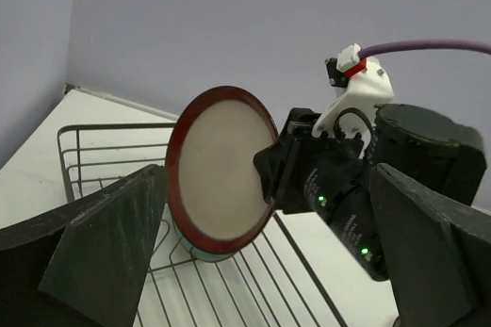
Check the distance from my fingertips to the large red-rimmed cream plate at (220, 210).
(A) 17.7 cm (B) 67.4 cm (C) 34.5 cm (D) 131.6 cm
(C)

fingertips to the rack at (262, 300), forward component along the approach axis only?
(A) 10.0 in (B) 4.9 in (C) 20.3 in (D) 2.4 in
(D)

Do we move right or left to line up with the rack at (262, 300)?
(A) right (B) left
(B)

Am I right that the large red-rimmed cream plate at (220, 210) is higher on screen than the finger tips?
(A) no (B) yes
(A)

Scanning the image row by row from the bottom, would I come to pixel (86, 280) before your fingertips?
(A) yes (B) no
(A)

